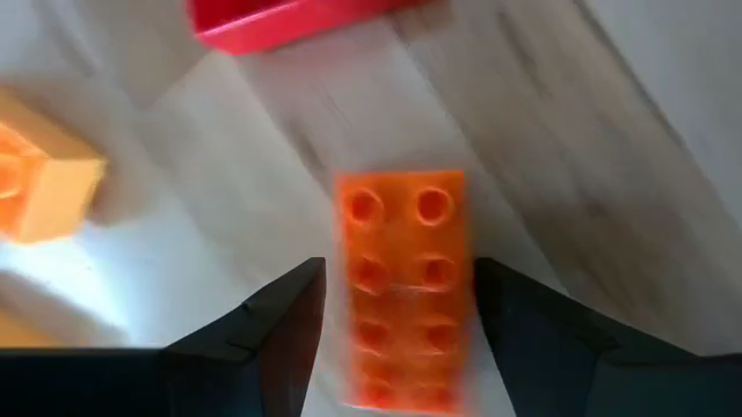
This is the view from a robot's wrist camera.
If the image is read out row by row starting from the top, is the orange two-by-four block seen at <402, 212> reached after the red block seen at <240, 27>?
Yes

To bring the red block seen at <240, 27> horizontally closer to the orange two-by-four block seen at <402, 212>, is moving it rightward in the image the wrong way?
No

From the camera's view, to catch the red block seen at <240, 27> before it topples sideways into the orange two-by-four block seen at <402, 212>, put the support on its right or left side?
Right

